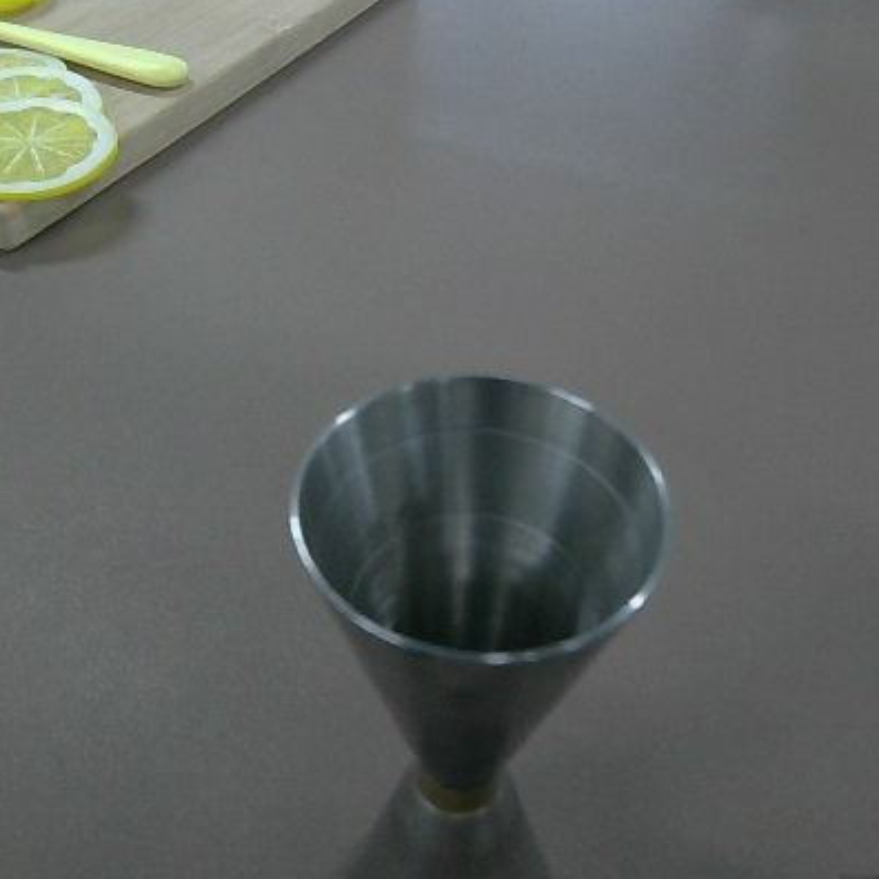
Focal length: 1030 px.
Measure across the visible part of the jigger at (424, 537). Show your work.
Real span ≈ 4.4 cm
Edge pixels: (312, 451), (586, 662)
Apparent span = √((586 − 312)² + (662 − 451)²) = 346 px
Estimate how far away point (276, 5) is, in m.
0.505
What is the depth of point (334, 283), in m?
0.359
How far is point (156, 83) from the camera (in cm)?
42.3
